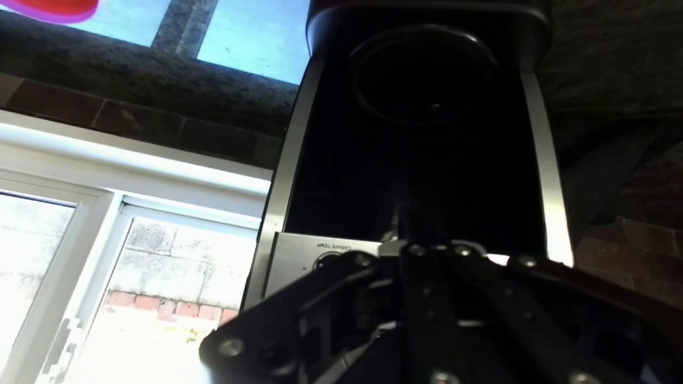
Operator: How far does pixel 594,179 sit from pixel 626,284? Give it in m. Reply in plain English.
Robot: Going straight from pixel 626,284 to pixel 594,179 covers 0.258 metres.
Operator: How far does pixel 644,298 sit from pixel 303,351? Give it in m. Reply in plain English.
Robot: Going straight from pixel 303,351 to pixel 644,298 covers 0.090 metres.
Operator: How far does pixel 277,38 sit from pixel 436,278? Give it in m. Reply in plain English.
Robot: Going straight from pixel 436,278 to pixel 277,38 covers 0.349 metres.
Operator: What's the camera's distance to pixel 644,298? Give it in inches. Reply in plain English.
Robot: Measured from the camera, pixel 644,298 is 4.1 inches away.
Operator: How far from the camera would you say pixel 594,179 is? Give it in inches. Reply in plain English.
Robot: From the viewpoint of this photo, pixel 594,179 is 17.4 inches away.
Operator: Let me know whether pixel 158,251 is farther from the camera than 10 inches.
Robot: Yep.
